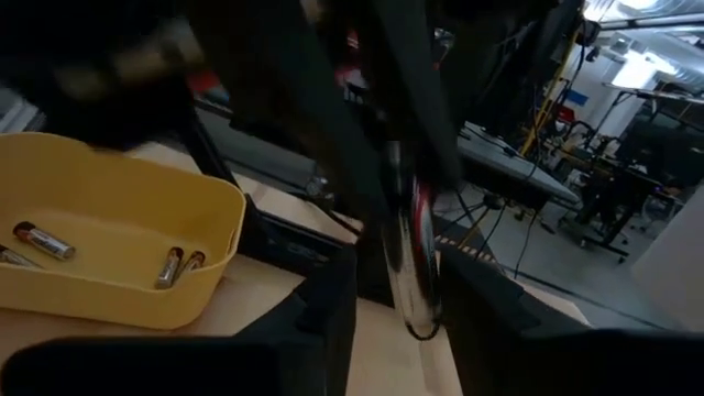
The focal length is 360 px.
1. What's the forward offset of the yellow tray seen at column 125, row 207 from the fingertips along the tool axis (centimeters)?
It's 24.3 cm.
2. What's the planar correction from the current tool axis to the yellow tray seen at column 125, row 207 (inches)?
Move the gripper 9.6 in to the left and 3.1 in down.
